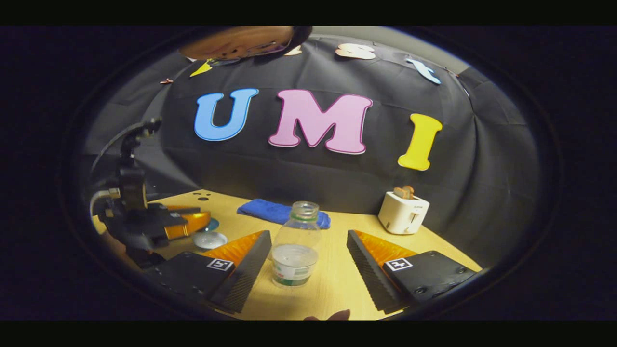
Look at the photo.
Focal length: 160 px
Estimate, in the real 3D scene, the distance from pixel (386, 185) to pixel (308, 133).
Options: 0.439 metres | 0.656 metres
0.439 metres

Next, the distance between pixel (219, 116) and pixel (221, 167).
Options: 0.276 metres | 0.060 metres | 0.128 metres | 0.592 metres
0.276 metres

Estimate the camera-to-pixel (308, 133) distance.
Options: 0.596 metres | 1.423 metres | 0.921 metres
0.596 metres

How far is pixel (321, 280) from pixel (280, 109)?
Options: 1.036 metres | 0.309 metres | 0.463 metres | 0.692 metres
0.692 metres

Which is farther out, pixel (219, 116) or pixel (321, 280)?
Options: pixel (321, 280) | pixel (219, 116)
pixel (219, 116)

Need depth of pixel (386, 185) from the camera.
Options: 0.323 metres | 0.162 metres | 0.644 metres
0.644 metres

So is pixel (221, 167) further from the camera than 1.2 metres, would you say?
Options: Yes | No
No

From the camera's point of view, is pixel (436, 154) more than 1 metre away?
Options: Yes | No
No

